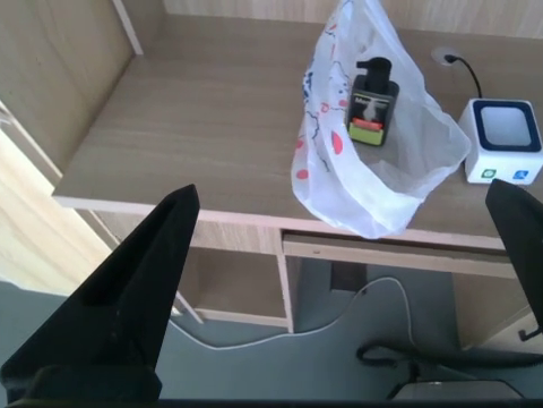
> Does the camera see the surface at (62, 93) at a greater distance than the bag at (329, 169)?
Yes.
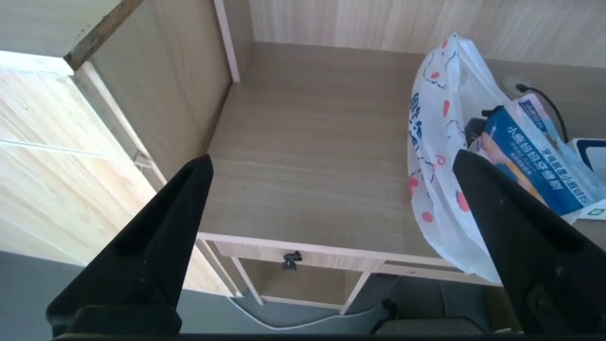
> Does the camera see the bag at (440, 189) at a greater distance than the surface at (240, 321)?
No.
